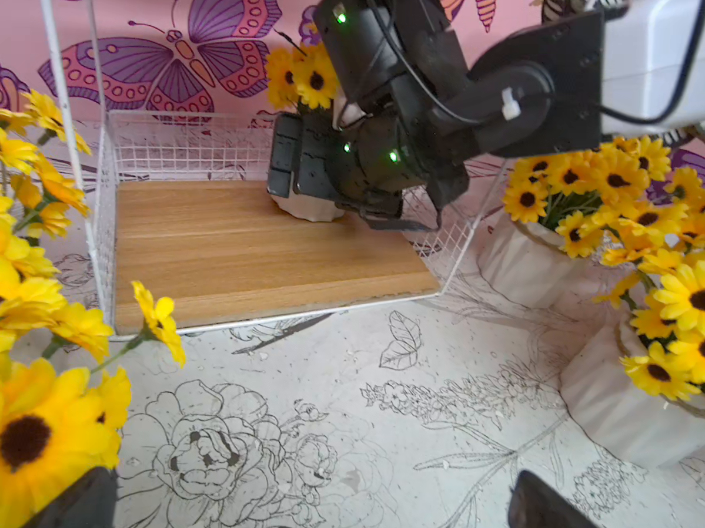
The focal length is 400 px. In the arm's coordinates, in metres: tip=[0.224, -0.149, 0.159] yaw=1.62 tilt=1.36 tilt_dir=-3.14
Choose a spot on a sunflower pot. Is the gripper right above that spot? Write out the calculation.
Sunflower pot: pixel (310, 210)
Where the gripper would land: below the image
Error right in the image ≈ 0.020 m
Error up in the image ≈ 0.306 m
Image right, in the arm's axes = (cos(yaw), sin(yaw)) = (cos(1.62), sin(1.62)) = (-0.049, 0.999)
Image up, in the arm's axes = (-sin(yaw), cos(yaw)) = (-0.999, -0.049)
Move = error right × image right + error up × image up = 0.020 × (-0.049, 0.999) + 0.306 × (-0.999, -0.049) = (-0.307, 0.005) m
Goal = tip + move = (0.224, -0.149) + (-0.307, 0.005) = (-0.083, -0.144) m
Distance to move = √((-0.307)² + 0.005²) = 0.307 m
Lined up (within 0.02 m)? 0.307 ≥ 0.02, so no
